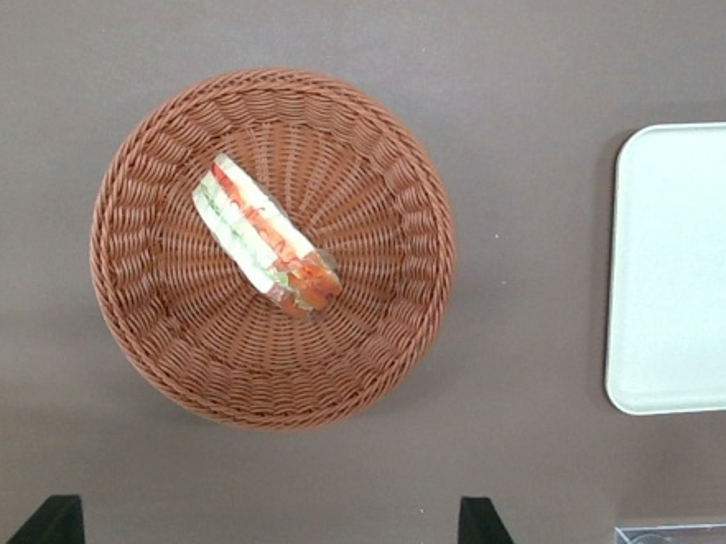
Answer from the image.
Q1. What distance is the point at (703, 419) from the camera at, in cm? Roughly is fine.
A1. 63 cm from the camera.

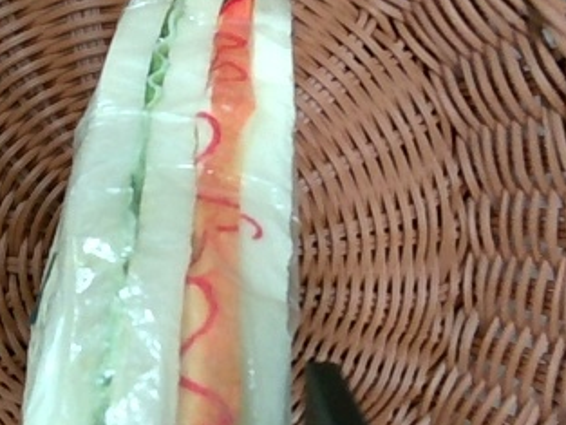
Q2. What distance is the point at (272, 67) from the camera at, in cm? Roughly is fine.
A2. 19 cm from the camera.

